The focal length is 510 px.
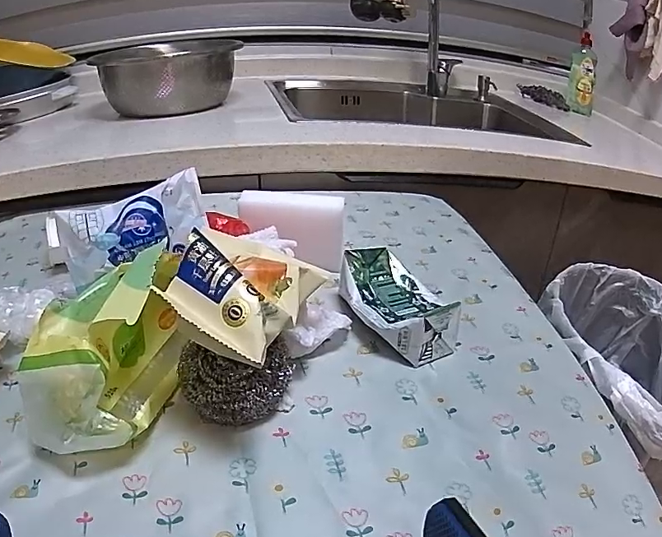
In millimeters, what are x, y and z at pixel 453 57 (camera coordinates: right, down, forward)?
(329, -536, 1191)

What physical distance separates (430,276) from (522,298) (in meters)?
0.10

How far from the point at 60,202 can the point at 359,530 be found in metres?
0.59

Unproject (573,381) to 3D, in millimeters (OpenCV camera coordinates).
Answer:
(205, 82, 381)

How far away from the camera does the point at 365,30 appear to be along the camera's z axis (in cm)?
118.0

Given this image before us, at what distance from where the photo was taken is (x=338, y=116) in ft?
3.74

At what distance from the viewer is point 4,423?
0.30 metres

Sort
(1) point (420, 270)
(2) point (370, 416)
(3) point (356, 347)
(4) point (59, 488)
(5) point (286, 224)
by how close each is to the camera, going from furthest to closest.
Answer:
(1) point (420, 270)
(5) point (286, 224)
(3) point (356, 347)
(2) point (370, 416)
(4) point (59, 488)

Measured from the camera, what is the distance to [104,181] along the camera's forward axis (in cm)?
61.9

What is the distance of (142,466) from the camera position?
0.28 meters

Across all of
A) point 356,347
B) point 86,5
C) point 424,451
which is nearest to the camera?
point 424,451

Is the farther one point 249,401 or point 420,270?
point 420,270

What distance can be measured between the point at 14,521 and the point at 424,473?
0.26 meters

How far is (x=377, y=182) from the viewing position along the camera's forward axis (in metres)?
0.70

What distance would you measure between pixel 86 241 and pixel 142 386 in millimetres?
129

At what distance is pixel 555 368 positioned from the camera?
15.54 inches

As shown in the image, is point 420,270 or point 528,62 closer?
point 420,270

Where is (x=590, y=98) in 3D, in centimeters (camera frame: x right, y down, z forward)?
(69.9, -46.5, 116.2)

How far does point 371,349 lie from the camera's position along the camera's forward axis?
0.40 meters

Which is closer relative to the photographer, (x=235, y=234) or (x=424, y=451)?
(x=424, y=451)

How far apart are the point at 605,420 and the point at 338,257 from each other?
0.931 ft

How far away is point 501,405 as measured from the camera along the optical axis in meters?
0.35

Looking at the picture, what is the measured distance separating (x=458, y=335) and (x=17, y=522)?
13.73 inches
